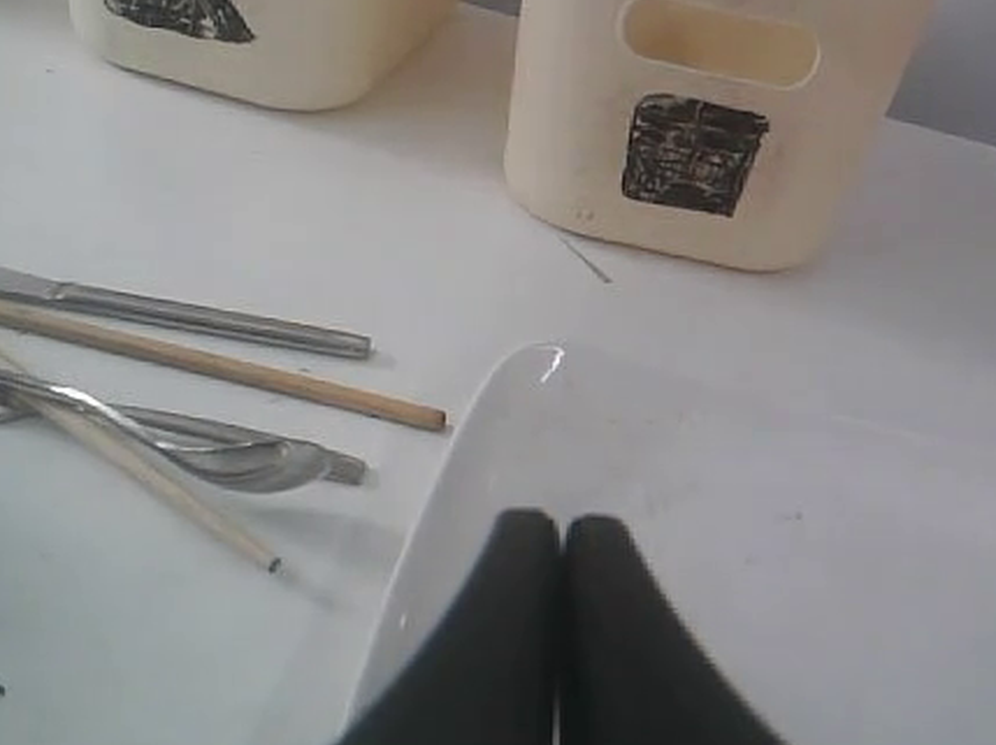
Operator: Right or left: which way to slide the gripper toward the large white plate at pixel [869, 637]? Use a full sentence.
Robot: Horizontally, the large white plate at pixel [869, 637] is offset from the gripper to the right.
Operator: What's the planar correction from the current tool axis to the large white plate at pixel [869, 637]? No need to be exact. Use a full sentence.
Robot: To line the gripper up with the large white plate at pixel [869, 637] in its own frame, it should move 10 centimeters right and 15 centimeters down.
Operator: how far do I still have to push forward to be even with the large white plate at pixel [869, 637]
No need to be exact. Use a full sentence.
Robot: In the pointing direction, the distance still to close between the jaws and the large white plate at pixel [869, 637] is 19 centimeters.
